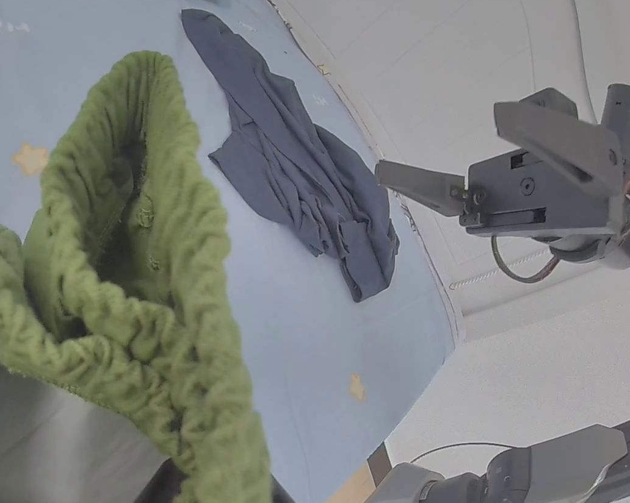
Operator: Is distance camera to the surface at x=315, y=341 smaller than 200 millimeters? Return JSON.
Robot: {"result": false}
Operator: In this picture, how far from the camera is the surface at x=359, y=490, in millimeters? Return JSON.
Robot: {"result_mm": 921}
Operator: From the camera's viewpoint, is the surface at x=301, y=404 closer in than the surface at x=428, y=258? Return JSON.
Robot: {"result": true}
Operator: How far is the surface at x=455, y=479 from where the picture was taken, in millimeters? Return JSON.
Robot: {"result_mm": 333}
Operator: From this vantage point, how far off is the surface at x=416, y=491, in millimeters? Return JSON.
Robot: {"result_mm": 342}
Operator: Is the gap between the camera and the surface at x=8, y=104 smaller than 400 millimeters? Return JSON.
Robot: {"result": true}
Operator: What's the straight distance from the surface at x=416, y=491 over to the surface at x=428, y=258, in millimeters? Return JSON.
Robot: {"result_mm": 503}
